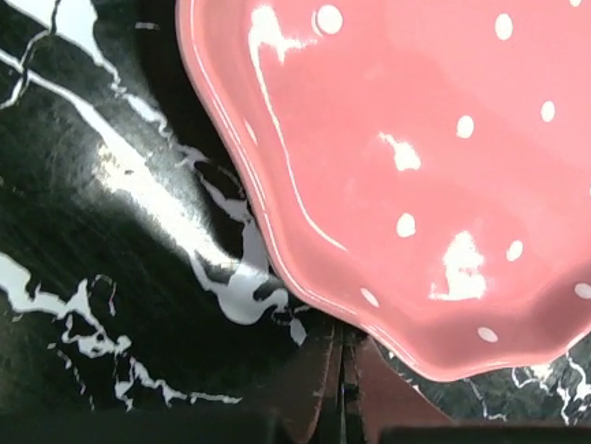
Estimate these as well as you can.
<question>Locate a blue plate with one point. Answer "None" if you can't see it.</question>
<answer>None</answer>
<question>What's the depth of point 481,30 in this frame? A rough figure will do.</question>
<answer>15 centimetres.</answer>
<question>From the camera, how far is the plate at 486,122? A rough figure will do. Answer "None" if you can't see it.</question>
<answer>15 centimetres.</answer>
